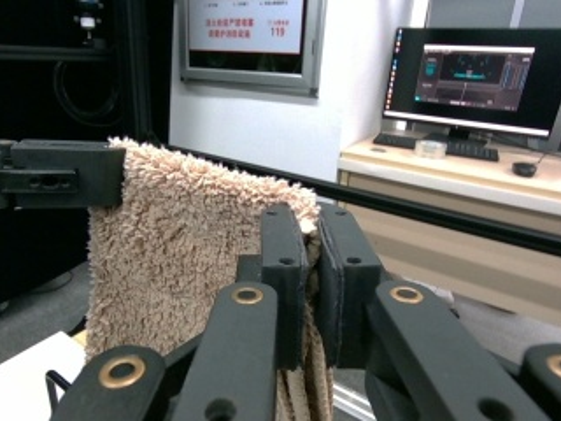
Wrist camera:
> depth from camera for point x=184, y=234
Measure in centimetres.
Roughly 16.3 centimetres.
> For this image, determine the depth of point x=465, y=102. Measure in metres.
Roughly 1.465 metres.
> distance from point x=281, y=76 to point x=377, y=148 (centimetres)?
Roughly 43.6 centimetres.
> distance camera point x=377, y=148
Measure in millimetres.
Roughly 1411 millimetres.
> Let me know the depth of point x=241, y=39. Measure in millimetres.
Roughly 1403 millimetres.
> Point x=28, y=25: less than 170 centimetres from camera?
Yes.
